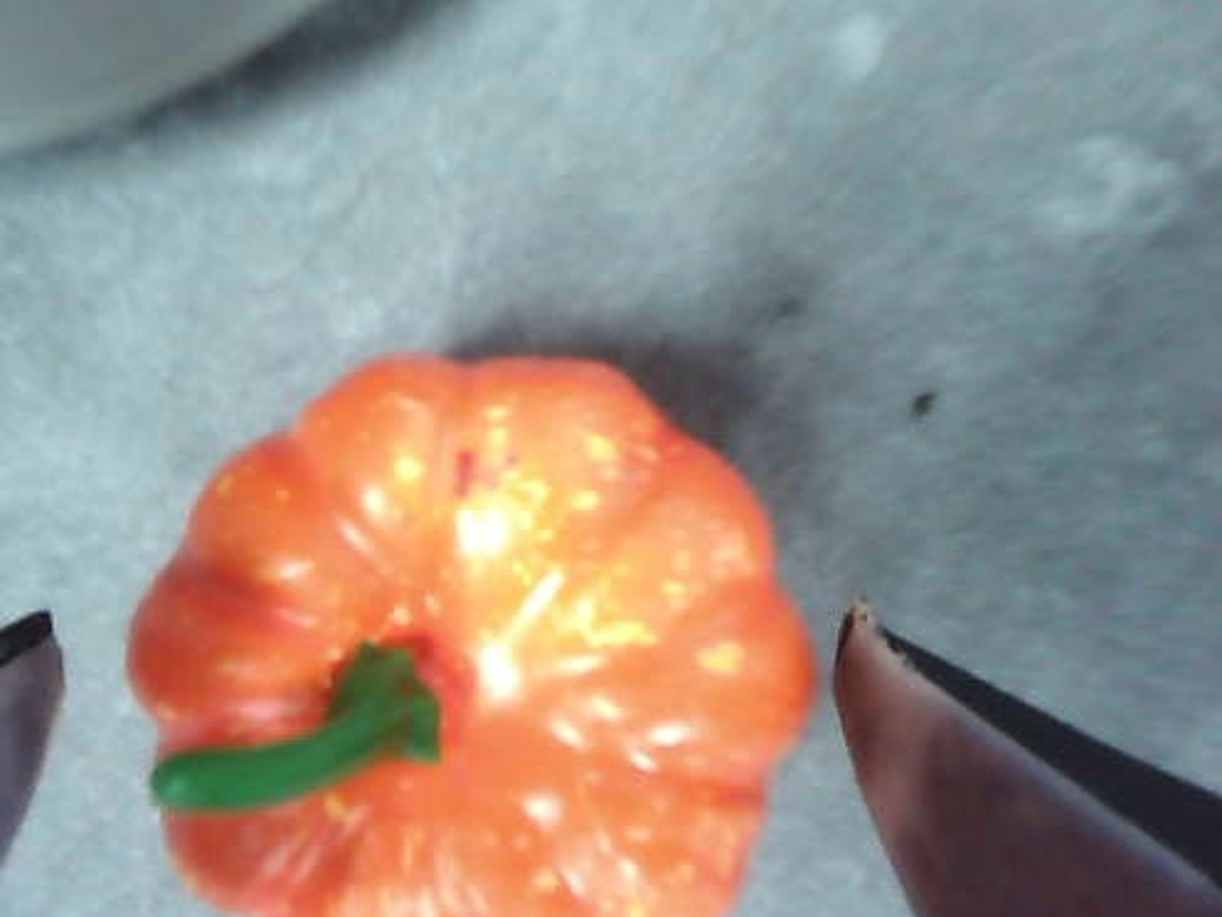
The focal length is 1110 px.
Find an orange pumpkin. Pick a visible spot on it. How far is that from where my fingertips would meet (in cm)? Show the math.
Where the fingertips would meet: pixel (452, 642), depth ≈ 13.4 cm
Orange pumpkin: pixel (469, 659), depth ≈ 12.2 cm
Forward = object depth - fingertip depth = 12.2 - 13.4 = -1.2 cm
Right of the fingertips ≈ 0.2 cm
Down from the fingertips ≈ 0.0 cm
Total distance = √(forward² + right² + down²) = √((-1.2)² + 0.2² + 0.0²) = 1.2 cm
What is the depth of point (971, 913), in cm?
10.6
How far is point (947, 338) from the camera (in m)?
0.171
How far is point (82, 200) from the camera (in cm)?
18.1
